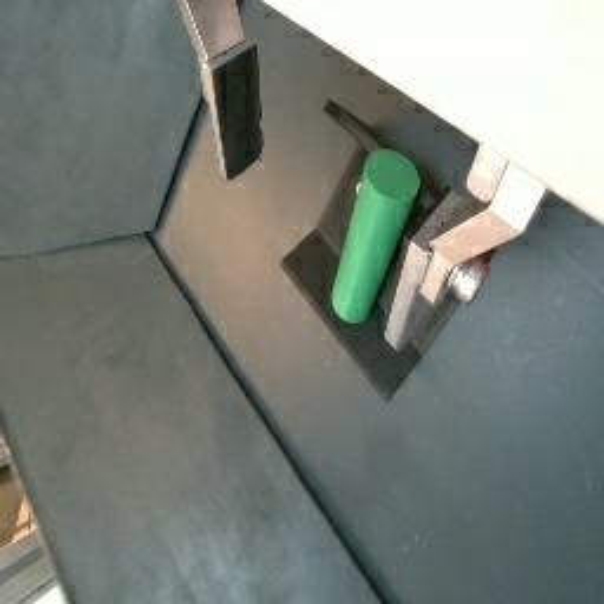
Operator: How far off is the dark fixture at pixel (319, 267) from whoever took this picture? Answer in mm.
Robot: Its depth is about 307 mm.
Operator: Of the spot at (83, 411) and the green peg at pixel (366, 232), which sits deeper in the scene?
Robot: That would be the spot at (83, 411).
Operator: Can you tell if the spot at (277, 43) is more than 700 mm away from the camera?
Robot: No
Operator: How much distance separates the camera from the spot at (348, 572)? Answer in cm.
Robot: Roughly 32.3 cm.
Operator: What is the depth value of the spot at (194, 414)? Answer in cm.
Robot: That's 37.1 cm.
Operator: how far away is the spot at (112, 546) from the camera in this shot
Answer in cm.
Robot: The depth is 33.2 cm.
